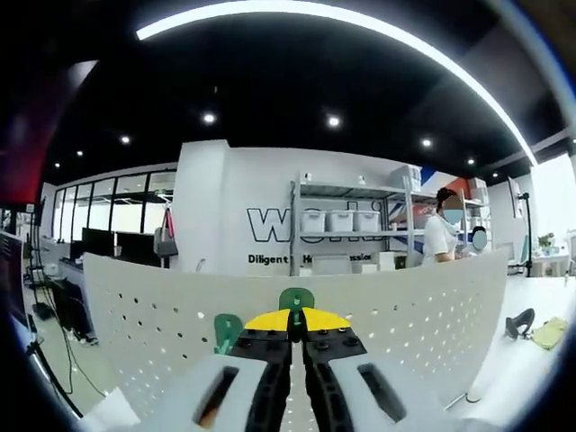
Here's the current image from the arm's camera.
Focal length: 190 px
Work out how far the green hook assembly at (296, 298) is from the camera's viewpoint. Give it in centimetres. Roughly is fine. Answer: 12 cm
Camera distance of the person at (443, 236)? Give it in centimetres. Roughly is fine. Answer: 109 cm
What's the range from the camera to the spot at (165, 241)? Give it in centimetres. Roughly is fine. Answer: 197 cm
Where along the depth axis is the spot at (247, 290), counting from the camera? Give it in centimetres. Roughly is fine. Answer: 14 cm
